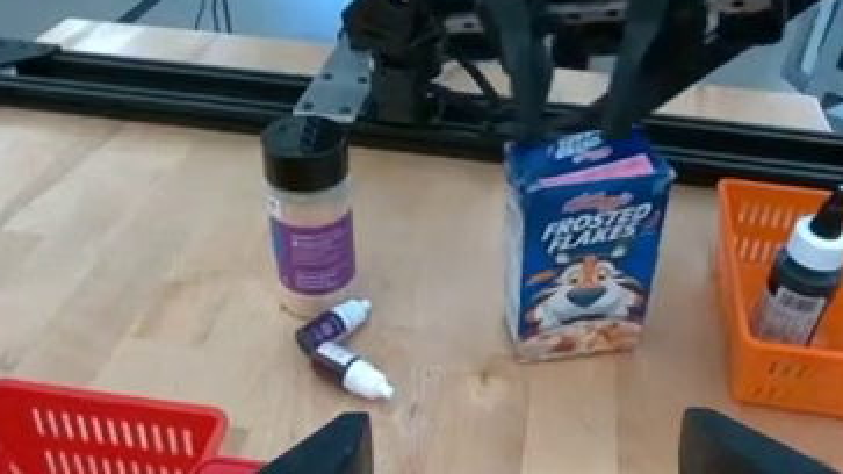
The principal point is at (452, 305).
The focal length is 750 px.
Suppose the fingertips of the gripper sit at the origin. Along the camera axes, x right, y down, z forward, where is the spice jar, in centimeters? (-8.6, -10.2, 27.6)
